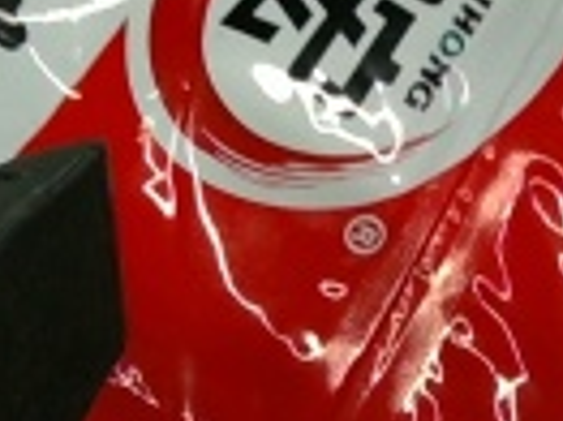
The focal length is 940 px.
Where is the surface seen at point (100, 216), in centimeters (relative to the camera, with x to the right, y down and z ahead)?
(-1.6, 0.0, 9.0)

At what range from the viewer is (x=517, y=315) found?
4.38 inches

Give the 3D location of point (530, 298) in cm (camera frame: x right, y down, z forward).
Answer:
(3.0, 1.1, 11.2)

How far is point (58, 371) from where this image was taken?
8.3 centimetres

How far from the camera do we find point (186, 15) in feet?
0.45

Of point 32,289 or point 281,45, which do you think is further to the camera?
point 281,45

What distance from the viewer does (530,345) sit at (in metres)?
0.11

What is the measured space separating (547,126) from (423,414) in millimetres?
40

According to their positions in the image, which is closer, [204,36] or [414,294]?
[414,294]

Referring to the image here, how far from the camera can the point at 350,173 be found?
124mm

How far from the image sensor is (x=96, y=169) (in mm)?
89

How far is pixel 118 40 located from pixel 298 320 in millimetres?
50

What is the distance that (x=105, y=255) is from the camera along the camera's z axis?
9.1 centimetres

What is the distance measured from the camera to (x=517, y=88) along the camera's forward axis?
123mm

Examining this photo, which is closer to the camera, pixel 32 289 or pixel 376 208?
pixel 32 289

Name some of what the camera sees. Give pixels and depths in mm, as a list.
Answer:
- red packet [393, 75]: 128 mm

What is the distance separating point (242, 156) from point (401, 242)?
0.03 meters
